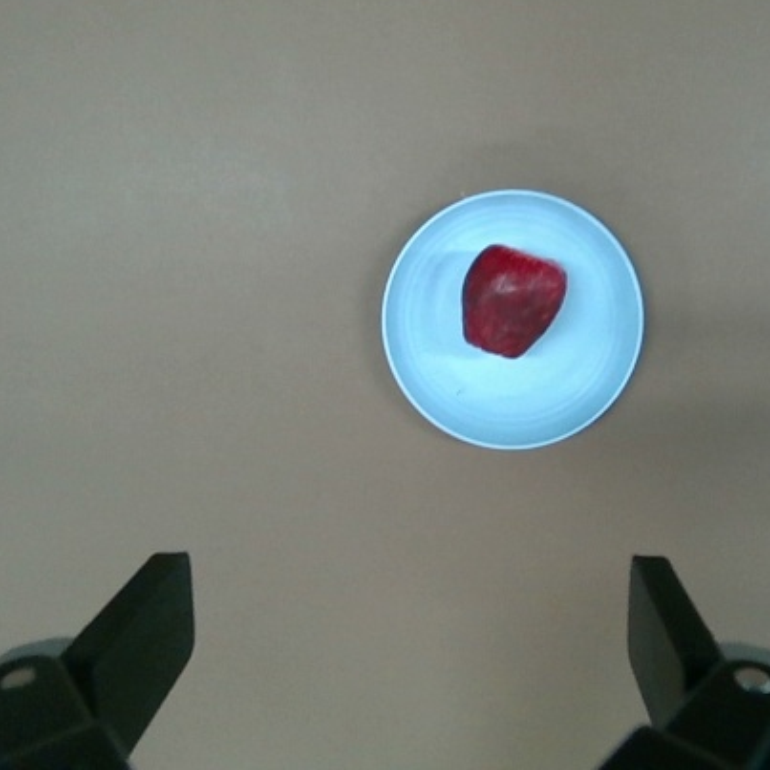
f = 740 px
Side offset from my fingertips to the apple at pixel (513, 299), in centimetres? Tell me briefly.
From here, 4.9 centimetres to the right.
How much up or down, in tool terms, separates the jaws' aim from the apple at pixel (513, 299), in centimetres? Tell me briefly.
Target offset 4.5 centimetres up.
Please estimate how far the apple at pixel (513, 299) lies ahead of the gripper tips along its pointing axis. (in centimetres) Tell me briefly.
35.9 centimetres ahead.
